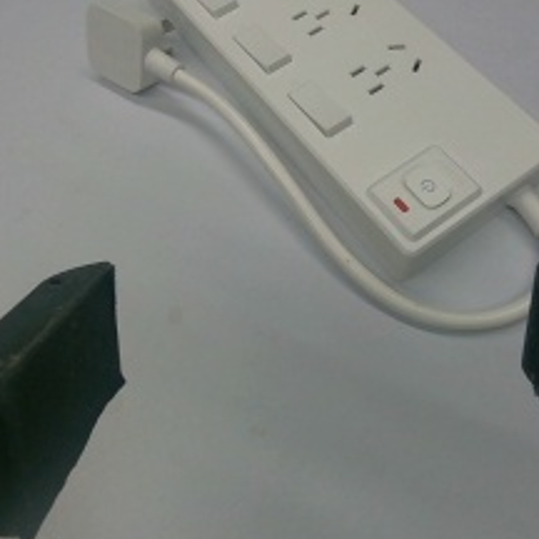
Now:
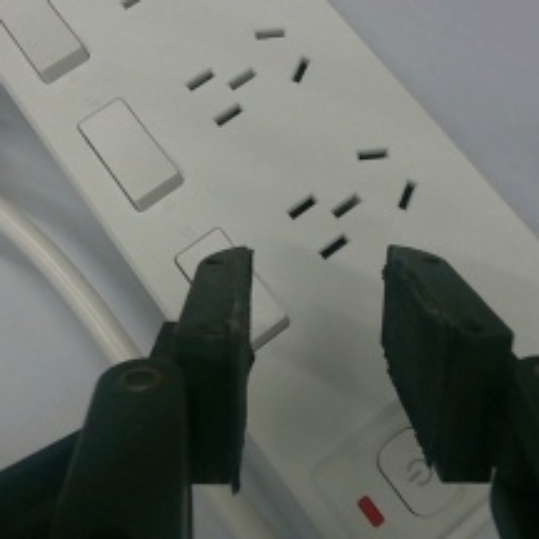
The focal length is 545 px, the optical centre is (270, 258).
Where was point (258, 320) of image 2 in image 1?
[335, 120]
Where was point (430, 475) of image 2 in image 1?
[434, 186]
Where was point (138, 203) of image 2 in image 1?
[267, 69]
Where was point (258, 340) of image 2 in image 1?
[332, 128]
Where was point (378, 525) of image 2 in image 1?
[405, 211]
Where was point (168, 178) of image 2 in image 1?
[283, 57]
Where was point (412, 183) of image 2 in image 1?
[420, 60]
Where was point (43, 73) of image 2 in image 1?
[214, 13]
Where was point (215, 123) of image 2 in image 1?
[308, 34]
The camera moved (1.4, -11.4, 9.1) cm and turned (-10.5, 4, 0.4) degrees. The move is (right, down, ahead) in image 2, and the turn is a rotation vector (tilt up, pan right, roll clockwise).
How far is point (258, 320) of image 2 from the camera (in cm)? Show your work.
Match in image 1: (335, 120)
Lens distortion: small
Corrected for the turn = (335, 120) rotated by (10.5, -4, -0.4) degrees = (298, 8)
Parallax in y = 8 − 320 = -312 px
Pixels from centre = 8 − 258 = -250 px
Depth = (focal length × move down − pixels from centre × move ahead) / parallax = (545 × (-11.4) − (-250) × 9.1) / (-312) = (-6213 − (-2275)) / (-312) = -3938 / (-312) = 12.6 cm
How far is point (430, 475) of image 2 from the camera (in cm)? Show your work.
Match in image 1: (434, 186)
Lens distortion: small
Corrected for the turn = (434, 186) rotated by (10.5, -4, -0.4) degrees = (398, 82)
Parallax in y = 82 − 475 = -393 px
Pixels from centre = 82 − 258 = -176 px
Depth = (focal length × move down − pixels from centre × move ahead) / parallax = (545 × (-11.4) − (-176) × 9.1) / (-393) = (-6213 − (-1601.6)) / (-393) = -4611.4 / (-393) = 11.7 cm
